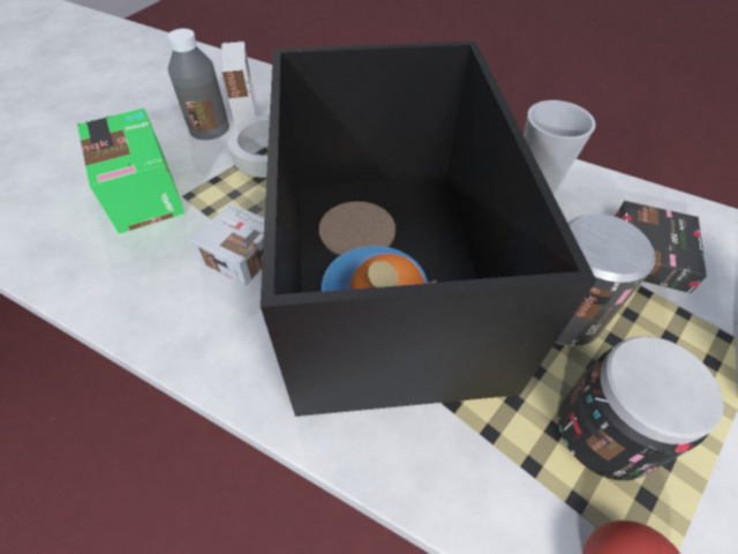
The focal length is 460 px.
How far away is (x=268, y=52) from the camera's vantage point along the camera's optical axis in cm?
230.1

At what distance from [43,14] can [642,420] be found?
1.134m

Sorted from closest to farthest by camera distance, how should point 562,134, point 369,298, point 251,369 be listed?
point 369,298, point 251,369, point 562,134

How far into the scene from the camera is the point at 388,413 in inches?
15.78

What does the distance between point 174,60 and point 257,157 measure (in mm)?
151

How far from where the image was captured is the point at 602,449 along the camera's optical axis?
0.338m

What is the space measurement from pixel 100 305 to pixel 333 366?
0.935 feet

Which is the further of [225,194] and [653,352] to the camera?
[225,194]

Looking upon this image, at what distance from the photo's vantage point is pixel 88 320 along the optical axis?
17.95 inches

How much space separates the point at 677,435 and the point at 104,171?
552mm

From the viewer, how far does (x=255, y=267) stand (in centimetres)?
48.2

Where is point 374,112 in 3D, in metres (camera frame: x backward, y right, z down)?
(-0.501, 0.006, -0.179)

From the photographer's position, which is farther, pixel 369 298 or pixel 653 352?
pixel 653 352

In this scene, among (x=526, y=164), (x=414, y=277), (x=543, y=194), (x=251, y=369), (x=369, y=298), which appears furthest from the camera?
(x=251, y=369)

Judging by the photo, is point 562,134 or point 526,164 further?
point 562,134

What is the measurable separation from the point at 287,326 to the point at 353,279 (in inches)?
4.65

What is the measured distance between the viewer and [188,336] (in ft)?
1.463

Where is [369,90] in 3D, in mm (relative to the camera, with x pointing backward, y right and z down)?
(-480, 1, -194)

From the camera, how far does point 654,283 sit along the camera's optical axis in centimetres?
48.6

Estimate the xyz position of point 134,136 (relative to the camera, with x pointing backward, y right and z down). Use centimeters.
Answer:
(-51.8, -26.5, -15.8)

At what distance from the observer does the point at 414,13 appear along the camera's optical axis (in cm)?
258.8

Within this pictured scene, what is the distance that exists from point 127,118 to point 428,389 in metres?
0.463

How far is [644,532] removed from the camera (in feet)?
0.976
